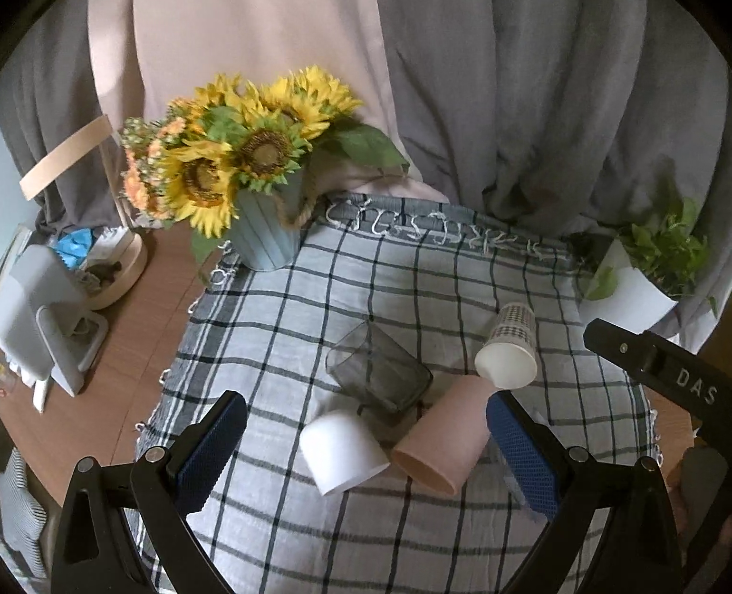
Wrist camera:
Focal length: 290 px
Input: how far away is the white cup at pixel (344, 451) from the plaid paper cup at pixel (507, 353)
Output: Roughly 19.2cm.
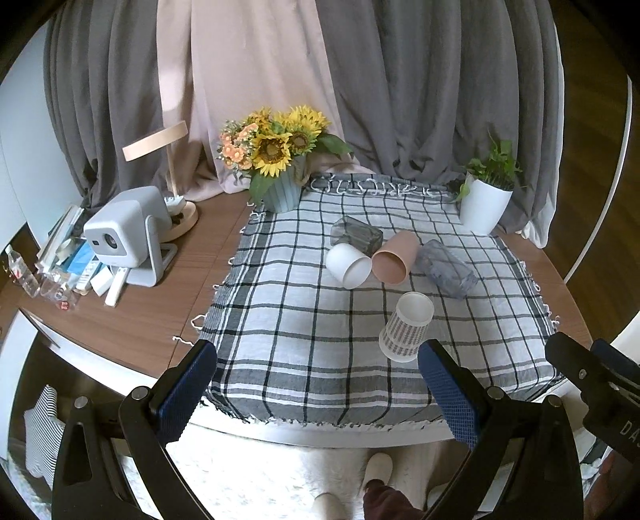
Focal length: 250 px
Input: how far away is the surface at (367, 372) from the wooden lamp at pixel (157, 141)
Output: Roughly 61.4cm.
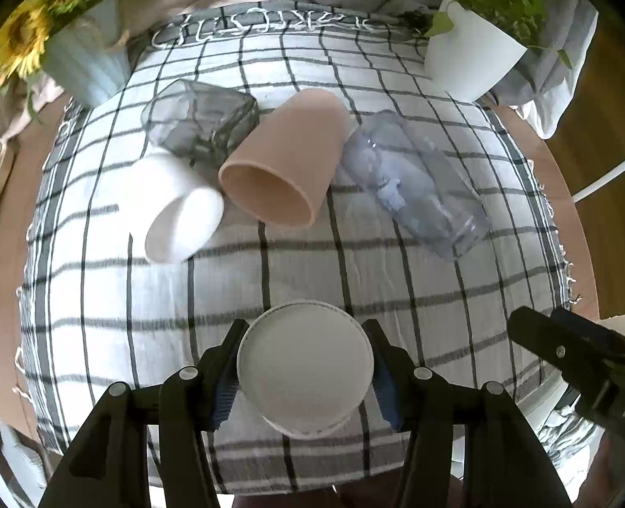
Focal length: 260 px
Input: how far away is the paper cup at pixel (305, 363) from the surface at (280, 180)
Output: Roughly 13.8cm.
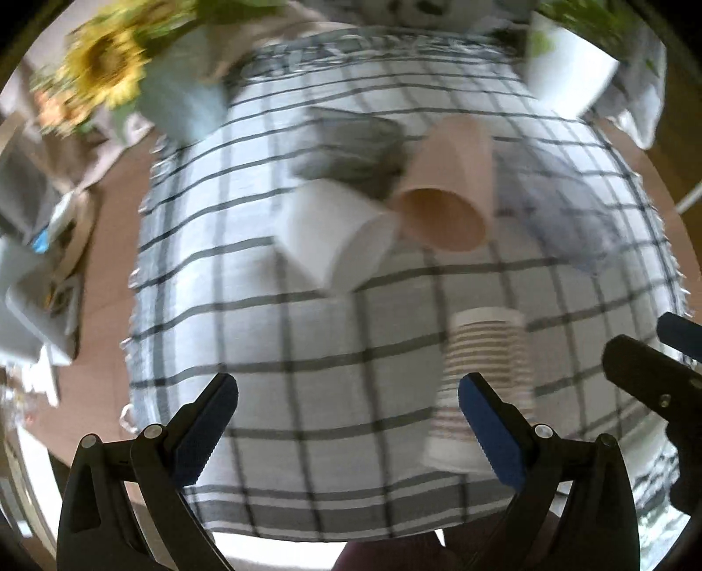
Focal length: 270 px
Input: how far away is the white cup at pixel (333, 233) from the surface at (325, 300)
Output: Roughly 6.9cm.
